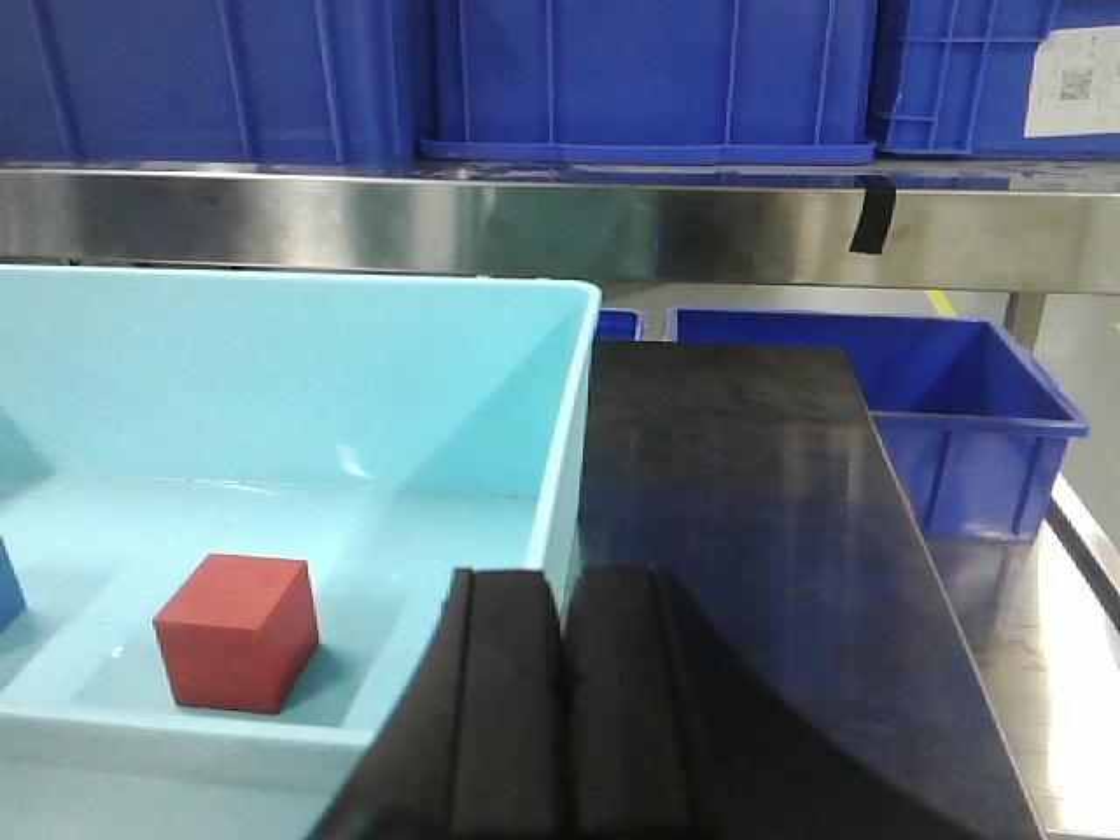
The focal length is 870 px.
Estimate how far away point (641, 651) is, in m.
0.091
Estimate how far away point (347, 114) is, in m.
0.591
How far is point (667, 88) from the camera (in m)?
0.650
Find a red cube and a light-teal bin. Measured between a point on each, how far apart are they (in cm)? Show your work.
Red cube: at (237, 632), depth ~ 25.1 cm
Light-teal bin: at (560, 475), depth ~ 23.3 cm
Difference in the image plane ~ 10.4 cm
Depth difference = 25.1 - 23.3 = 1.8 cm
Straight-line distance = sqrt(difference in the image plane**2 + depth difference**2) = sqrt(10.4**2 + 1.8**2) = 10.6 cm
